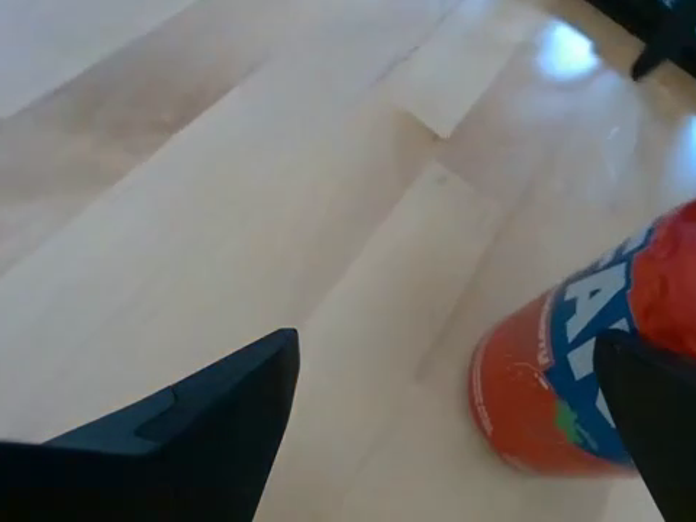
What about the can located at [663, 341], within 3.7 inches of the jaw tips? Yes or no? yes
